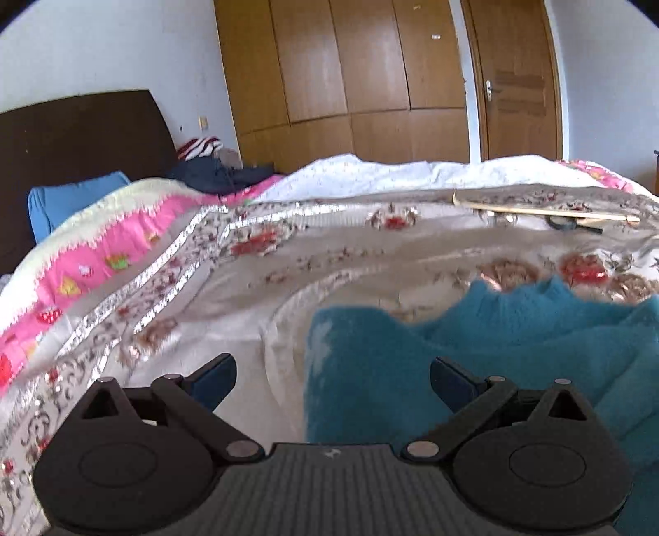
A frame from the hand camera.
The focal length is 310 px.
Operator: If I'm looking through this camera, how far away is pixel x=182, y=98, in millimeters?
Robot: Looks like 1339 mm.
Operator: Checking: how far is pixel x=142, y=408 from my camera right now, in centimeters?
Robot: Looks like 8.1 cm.
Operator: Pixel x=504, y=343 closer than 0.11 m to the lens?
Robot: no
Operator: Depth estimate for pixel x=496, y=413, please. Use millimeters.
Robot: Roughly 74 mm.
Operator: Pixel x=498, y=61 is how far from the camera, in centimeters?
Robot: 179.3 cm or so.
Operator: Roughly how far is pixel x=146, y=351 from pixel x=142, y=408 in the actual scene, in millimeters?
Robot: Best guess: 261 mm.
